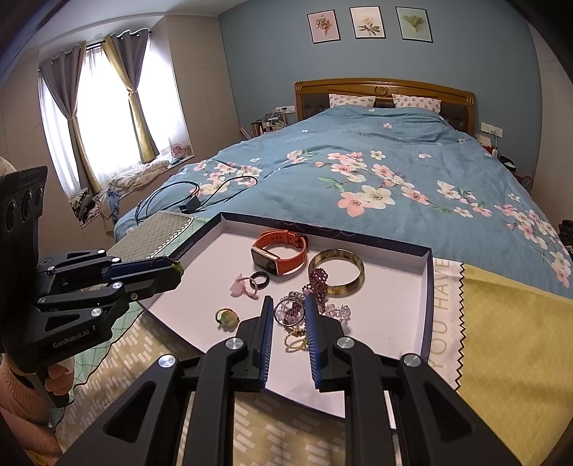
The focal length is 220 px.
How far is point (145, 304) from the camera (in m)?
0.23
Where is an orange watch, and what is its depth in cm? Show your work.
Location: (265, 259)
Opposite edges: (251, 252), (306, 252)
Apparent size = 306 - 251 = 55 px
Actual size: about 6.4 cm
Depth = focal length * actual size / apparent size = 220 * 6.4 / 55 = 25.6 cm
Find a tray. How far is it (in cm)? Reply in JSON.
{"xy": [393, 306], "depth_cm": 19.5}
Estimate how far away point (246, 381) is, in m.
0.07
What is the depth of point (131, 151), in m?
1.83
